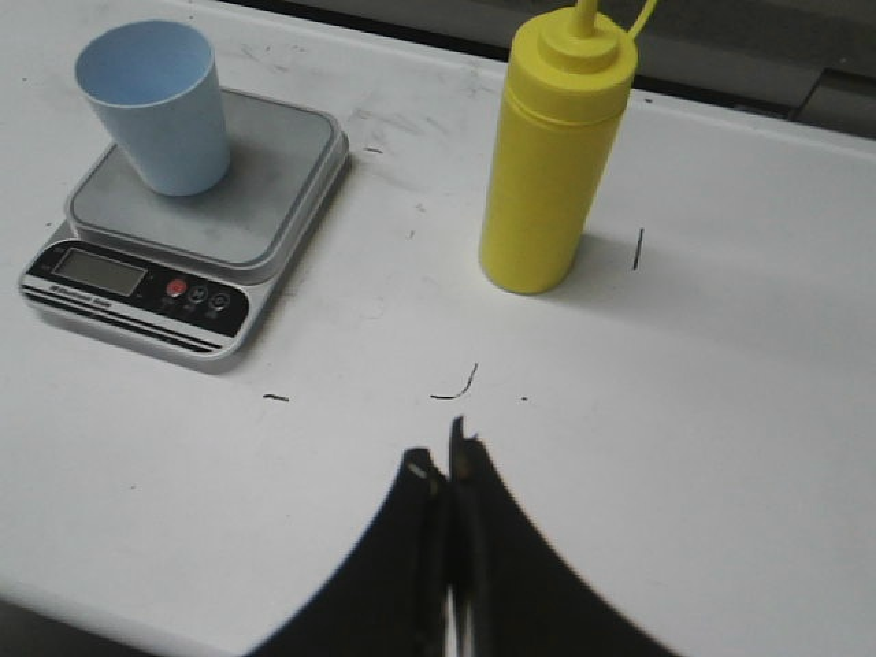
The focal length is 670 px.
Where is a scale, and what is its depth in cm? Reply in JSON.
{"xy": [192, 233], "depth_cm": 41.9}
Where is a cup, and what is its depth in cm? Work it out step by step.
Position in the image: (151, 106)
Edge pixels: (111, 137), (217, 76)
Size in pixels = √((217 − 111)² + (137 − 76)²) = 122 px
Physical size ≈ 6.8 cm
Depth = focal length × physical size / size in pixels = 670 × 6.8 / 122 = 37.3 cm
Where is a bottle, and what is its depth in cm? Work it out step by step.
Position in the image: (555, 158)
Edge pixels: (498, 121), (610, 154)
Size in pixels = √((610 − 498)² + (154 − 121)²) = 117 px
Physical size ≈ 6.1 cm
Depth = focal length × physical size / size in pixels = 670 × 6.1 / 117 = 34.9 cm
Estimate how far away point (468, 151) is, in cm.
52.0
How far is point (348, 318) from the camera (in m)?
0.43
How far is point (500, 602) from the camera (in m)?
0.07
